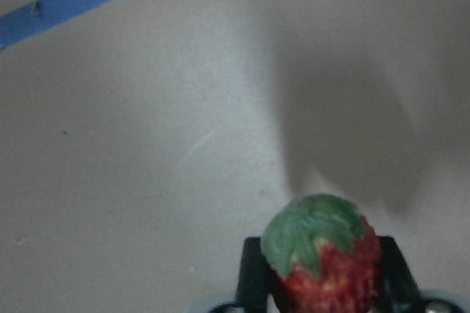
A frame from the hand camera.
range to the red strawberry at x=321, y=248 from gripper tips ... 40 millimeters.
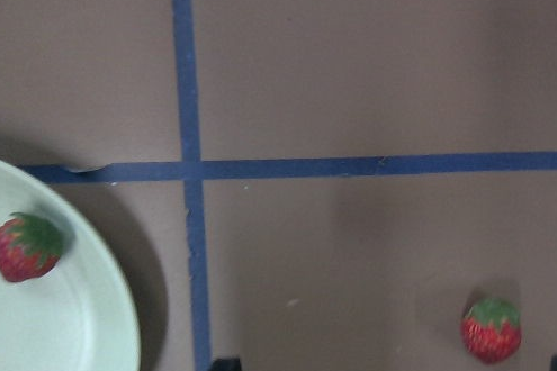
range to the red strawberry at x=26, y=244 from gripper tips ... 194 millimeters.
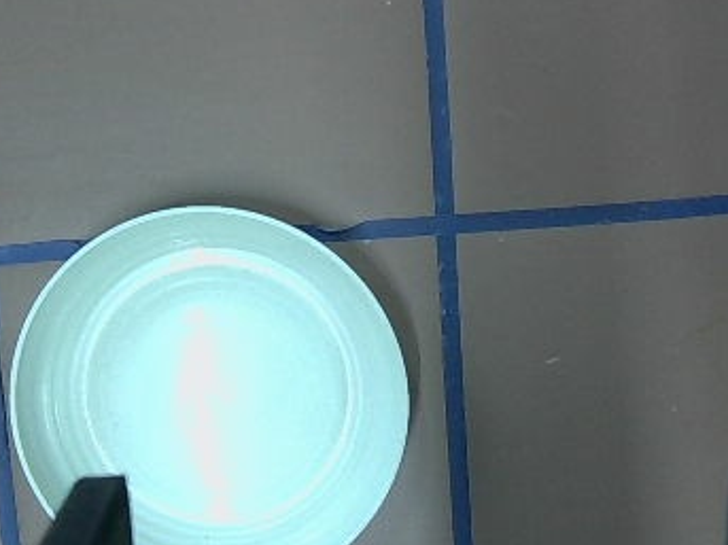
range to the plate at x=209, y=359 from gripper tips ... 359 millimeters.
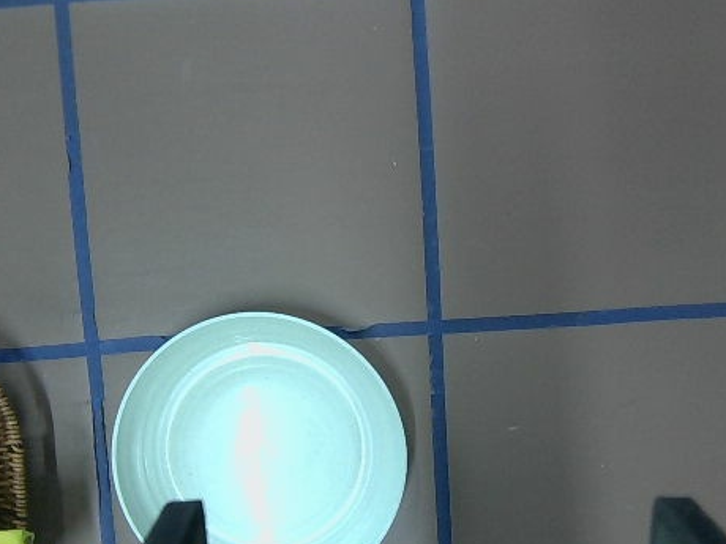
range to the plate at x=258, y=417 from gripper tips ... 363 millimeters.
